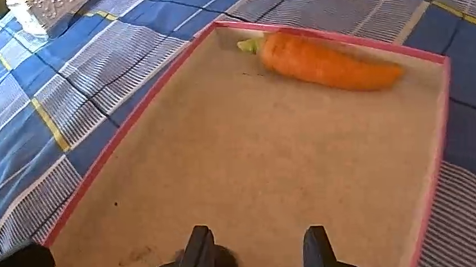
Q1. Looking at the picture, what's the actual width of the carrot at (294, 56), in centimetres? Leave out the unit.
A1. 2.7

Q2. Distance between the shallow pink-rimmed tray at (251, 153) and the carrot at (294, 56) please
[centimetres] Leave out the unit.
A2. 7.4

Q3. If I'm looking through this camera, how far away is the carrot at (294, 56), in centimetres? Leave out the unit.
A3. 23.4

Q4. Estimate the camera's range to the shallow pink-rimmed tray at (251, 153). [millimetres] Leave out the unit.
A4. 222

